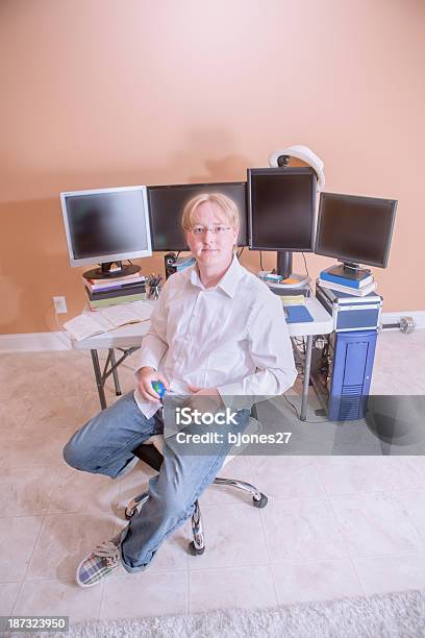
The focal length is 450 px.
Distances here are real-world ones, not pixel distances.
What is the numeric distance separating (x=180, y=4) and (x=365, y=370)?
2065 millimetres

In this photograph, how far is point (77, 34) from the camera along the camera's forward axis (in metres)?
2.34

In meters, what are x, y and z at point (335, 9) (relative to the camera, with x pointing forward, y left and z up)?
(2.38, -0.65, 1.62)

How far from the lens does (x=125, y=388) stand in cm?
264

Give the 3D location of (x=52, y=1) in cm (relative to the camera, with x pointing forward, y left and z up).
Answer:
(228, 81, 160)

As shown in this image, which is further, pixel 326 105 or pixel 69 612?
pixel 326 105

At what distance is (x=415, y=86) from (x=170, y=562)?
2.73m

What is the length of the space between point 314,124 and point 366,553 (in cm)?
218

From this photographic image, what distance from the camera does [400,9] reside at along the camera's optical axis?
7.91 ft

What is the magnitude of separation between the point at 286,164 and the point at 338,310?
2.51 feet

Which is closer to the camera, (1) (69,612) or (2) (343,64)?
(1) (69,612)

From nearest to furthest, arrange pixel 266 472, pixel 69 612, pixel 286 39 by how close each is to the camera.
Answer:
1. pixel 69 612
2. pixel 266 472
3. pixel 286 39

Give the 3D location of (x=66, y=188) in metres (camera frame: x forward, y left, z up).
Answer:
(2.63, 0.85, 0.76)

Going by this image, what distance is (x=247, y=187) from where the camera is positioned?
2.21 m

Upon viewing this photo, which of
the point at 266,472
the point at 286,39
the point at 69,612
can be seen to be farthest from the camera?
the point at 286,39

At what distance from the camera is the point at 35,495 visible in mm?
1913

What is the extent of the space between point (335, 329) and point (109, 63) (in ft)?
5.98

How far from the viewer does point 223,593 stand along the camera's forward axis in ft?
4.99

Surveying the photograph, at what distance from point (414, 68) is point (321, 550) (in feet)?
8.28

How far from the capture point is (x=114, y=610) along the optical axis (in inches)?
58.1

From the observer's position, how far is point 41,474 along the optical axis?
2021mm

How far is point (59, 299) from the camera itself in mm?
2893

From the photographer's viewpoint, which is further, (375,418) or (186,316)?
(375,418)
